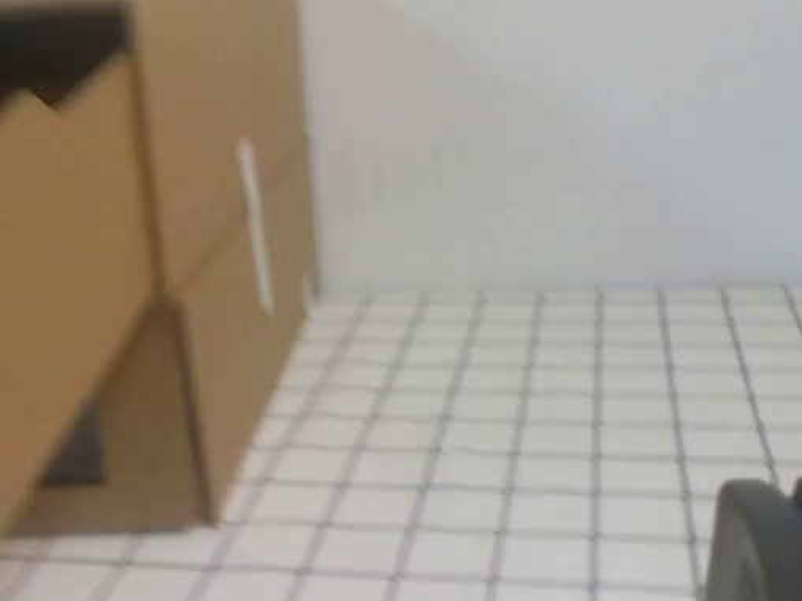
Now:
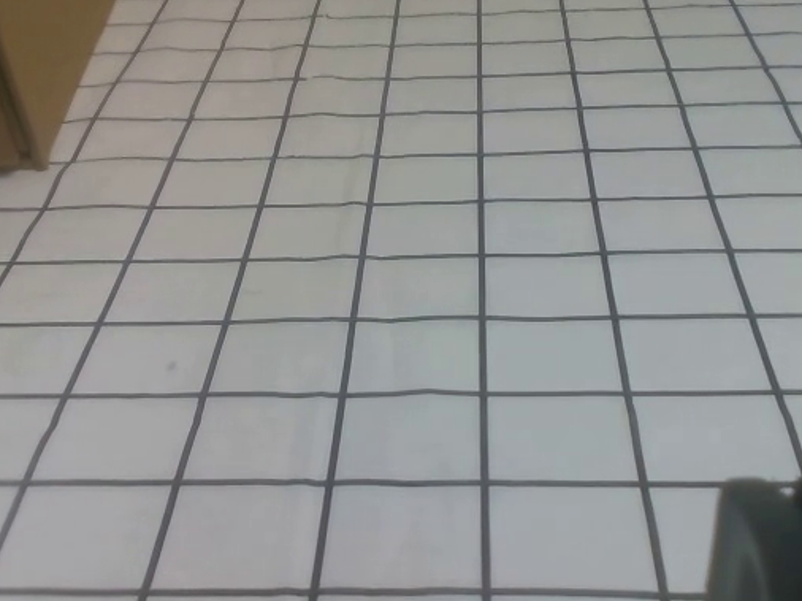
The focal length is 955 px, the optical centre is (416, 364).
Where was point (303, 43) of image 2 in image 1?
[443, 416]
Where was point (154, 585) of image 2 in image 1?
out of view
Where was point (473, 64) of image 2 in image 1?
[590, 444]
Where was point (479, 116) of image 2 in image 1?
[594, 498]
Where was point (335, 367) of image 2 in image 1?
out of view
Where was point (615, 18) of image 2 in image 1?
[723, 406]
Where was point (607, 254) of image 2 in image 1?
out of view
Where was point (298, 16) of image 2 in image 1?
[439, 389]
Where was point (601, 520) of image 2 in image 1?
out of view
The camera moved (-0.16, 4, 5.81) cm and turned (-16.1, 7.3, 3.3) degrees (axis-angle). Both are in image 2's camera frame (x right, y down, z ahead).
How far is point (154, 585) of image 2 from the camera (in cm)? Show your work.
In image 1: out of view, so can't triangulate
Depth ~ 26.5 cm
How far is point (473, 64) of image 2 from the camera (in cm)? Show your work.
In image 1: (590, 444)
Lens distortion: small
With the camera's turn undone = (590, 444) rotated by (16.1, -7.3, -3.3) degrees = (464, 167)
Shift in y = 167 - 64 = 103 px
Pixels from centre = 167 - 364 = -197 px
Depth = (focal length * move down - pixels from centre * move ahead) / shift = (955 * 4 - (-197) * 5.81) / 103 = (3820 - (-1144.57)) / 103 = 4964.57 / 103 = 48.2 cm
